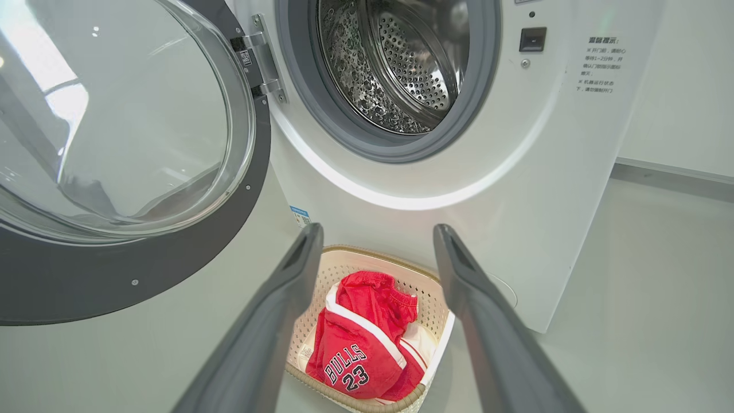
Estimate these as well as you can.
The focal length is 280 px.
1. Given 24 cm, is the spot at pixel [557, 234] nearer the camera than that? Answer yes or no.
no
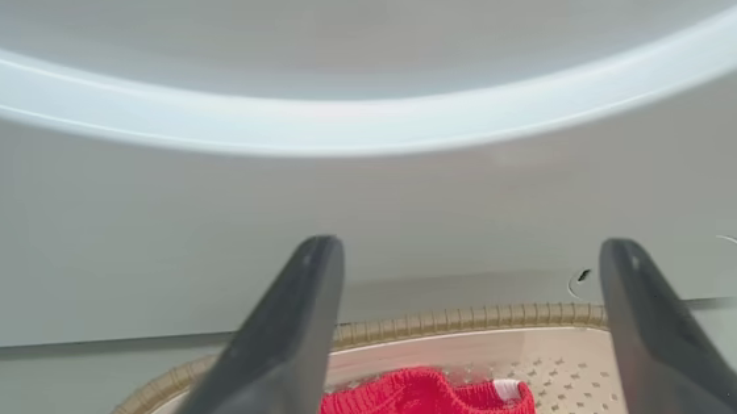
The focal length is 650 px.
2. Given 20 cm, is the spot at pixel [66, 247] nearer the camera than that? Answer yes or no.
no
